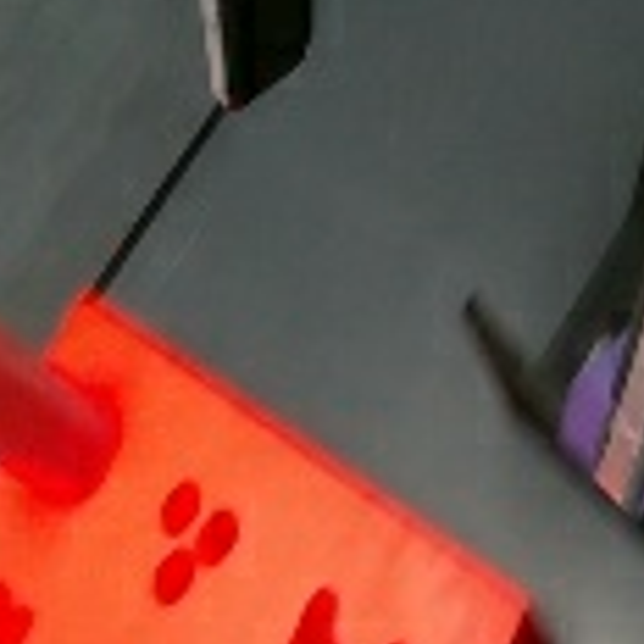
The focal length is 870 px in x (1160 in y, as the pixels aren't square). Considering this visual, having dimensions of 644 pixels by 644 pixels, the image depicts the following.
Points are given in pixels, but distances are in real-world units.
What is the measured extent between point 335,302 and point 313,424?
0.044m

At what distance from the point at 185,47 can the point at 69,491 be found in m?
0.189

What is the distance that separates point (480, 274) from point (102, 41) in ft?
0.690

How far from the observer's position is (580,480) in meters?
0.323

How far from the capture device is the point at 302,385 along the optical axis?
39.0 centimetres

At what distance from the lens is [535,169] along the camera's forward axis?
14.83 inches

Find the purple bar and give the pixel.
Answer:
(591, 402)

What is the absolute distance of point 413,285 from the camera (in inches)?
15.11

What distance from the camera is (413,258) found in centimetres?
38.8

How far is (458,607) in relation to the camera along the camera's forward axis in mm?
278

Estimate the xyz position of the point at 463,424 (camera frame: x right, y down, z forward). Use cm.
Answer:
(5.8, 3.2, 35.2)

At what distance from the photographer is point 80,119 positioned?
0.447 meters

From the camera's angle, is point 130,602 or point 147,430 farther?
point 147,430

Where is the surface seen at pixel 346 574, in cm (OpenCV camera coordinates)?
(0.9, 6.6, 29.8)

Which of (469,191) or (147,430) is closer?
(147,430)

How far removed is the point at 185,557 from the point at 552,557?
0.456ft

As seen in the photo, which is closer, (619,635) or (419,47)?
(619,635)

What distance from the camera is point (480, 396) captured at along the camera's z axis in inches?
13.88
